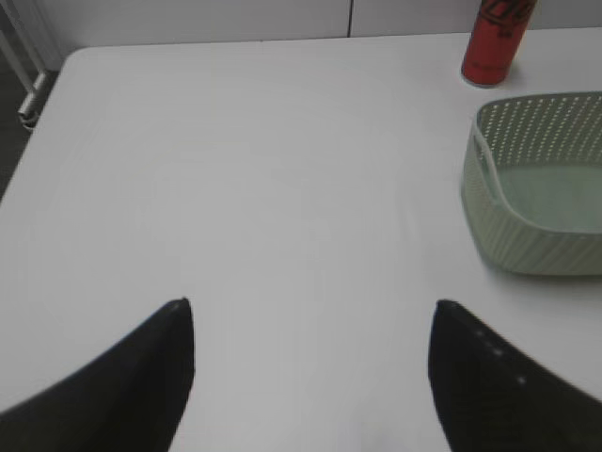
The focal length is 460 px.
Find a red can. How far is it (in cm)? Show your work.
Pixel: (494, 42)
Endpoints: (472, 30), (517, 47)
Size in the image = sqrt((517 - 472)^2 + (47 - 30)^2) = 48 px
Real size ≈ 5.8 cm
Distance from the camera = focal length * real size / size in the image = 460 * 5.8 / 48 = 55.6 cm
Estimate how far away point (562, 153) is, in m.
0.507
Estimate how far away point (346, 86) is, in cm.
60.5
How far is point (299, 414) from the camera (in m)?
0.365
